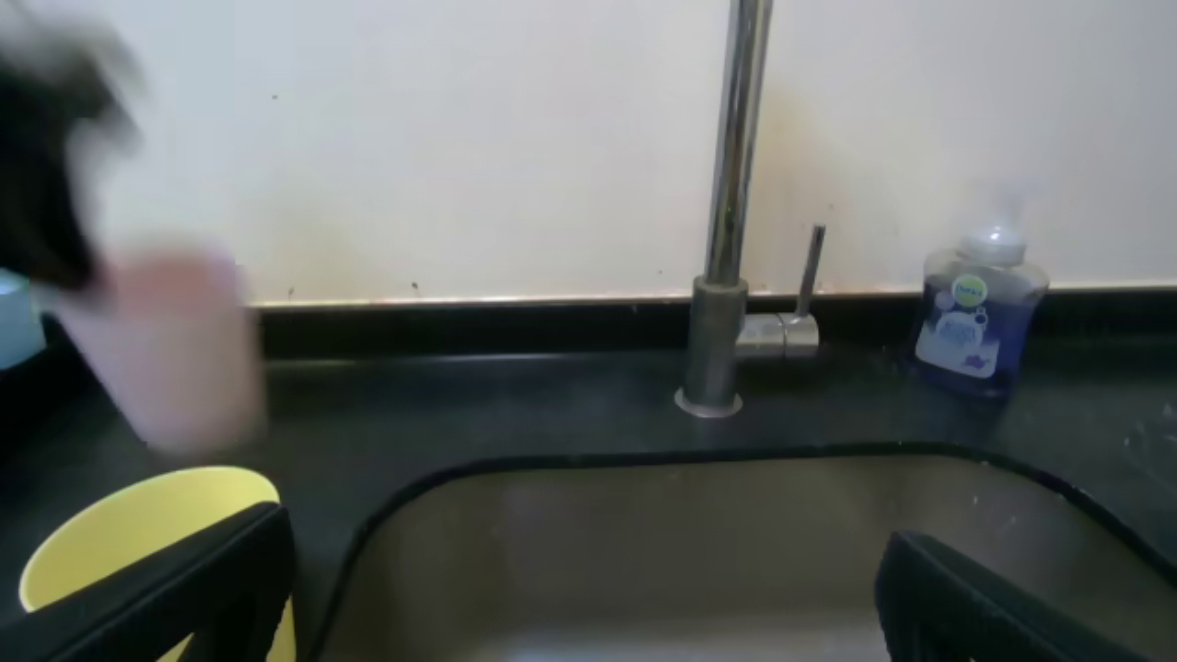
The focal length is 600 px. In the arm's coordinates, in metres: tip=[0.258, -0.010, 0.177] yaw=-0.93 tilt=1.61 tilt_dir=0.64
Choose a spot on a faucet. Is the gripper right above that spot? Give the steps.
Faucet: pixel (738, 203)
Going straight down, the gripper lands: below the image
Offset right in the image ≈ 0.093 m
Offset up in the image ≈ 0.316 m
Image right, in the arm's axes = (cos(yaw), sin(yaw)) = (cos(-0.93), sin(-0.93)) = (0.598, -0.802)
Image up, in the arm's axes = (-sin(yaw), cos(yaw)) = (0.802, 0.598)
Move = offset right × image right + offset up × image up = 0.093 × (0.598, -0.802) + 0.316 × (0.802, 0.598) = (0.309, 0.114) m
Goal = tip + move = (0.258, -0.010) + (0.309, 0.114) = (0.567, 0.104) m
Distance to move = √(0.309² + 0.114²) = 0.329 m
Lined up (within 0.02 m)? 0.329 ≥ 0.02, so no
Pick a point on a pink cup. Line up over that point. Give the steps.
Pink cup: pixel (184, 350)
Going straight down, the gripper lands: below the image
Offset right in the image ≈ -0.216 m
Offset up in the image ≈ 0.202 m
Image right, in the arm's axes = (cos(yaw), sin(yaw)) = (cos(-0.93), sin(-0.93)) = (0.598, -0.802)
Image up, in the arm's axes = (-sin(yaw), cos(yaw)) = (0.802, 0.598)
Move = offset right × image right + offset up × image up = -0.216 × (0.598, -0.802) + 0.202 × (0.802, 0.598) = (0.033, 0.294) m
Goal = tip + move = (0.258, -0.010) + (0.033, 0.294) = (0.291, 0.284) m
Distance to move = √(0.033² + 0.294²) = 0.296 m
Lined up already (within 0.02 m)? 0.296 ≥ 0.02, so no
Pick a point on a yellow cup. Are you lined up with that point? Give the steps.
Yellow cup: pixel (148, 534)
Going straight down, the gripper lands: below the image
Offset right in the image ≈ -0.185 m
Offset up in the image ≈ 0.108 m
Image right, in the arm's axes = (cos(yaw), sin(yaw)) = (cos(-0.93), sin(-0.93)) = (0.598, -0.802)
Image up, in the arm's axes = (-sin(yaw), cos(yaw)) = (0.802, 0.598)
Move = offset right × image right + offset up × image up = -0.185 × (0.598, -0.802) + 0.108 × (0.802, 0.598) = (-0.024, 0.213) m
Goal = tip + move = (0.258, -0.010) + (-0.024, 0.213) = (0.234, 0.203) m
Distance to move = √((-0.024)² + 0.213²) = 0.214 m
Lined up (within 0.02 m)? 0.214 ≥ 0.02, so no
